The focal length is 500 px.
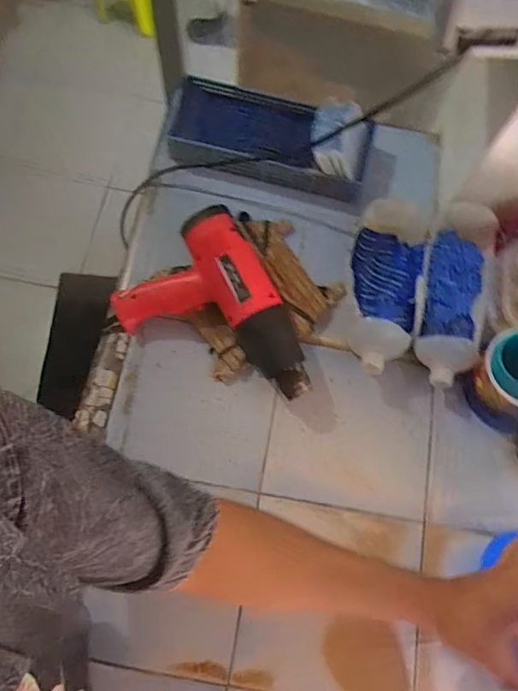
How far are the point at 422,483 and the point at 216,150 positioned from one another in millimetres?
515

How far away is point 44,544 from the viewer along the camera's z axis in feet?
1.003

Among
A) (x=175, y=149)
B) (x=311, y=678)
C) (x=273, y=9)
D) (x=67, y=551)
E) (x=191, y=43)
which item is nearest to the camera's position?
(x=67, y=551)

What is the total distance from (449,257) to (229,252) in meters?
0.308

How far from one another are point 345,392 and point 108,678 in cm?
41.7

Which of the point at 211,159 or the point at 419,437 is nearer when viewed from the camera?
the point at 419,437

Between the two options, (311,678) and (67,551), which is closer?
(67,551)

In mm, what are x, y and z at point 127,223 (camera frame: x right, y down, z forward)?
(-202, -188, 767)

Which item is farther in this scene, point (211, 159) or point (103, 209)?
point (103, 209)

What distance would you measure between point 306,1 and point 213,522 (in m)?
0.808

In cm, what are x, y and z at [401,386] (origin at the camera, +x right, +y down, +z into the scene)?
(18.4, 5.4, 64.3)

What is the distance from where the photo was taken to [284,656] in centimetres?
54.6

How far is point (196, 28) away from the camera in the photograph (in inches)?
66.30

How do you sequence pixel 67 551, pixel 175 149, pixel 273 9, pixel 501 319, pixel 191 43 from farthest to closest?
pixel 191 43, pixel 273 9, pixel 175 149, pixel 501 319, pixel 67 551

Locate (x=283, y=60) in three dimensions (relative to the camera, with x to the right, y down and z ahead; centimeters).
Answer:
(4.5, -52.4, 91.4)

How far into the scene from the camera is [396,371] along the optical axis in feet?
2.127

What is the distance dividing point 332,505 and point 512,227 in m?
0.423

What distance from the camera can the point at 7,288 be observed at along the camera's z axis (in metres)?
1.590

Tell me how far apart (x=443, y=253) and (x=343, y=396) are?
0.241m

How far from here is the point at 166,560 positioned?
0.376 meters

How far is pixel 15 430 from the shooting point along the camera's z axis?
0.302 m

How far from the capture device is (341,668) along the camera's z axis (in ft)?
1.794

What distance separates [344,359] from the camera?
65.5 cm
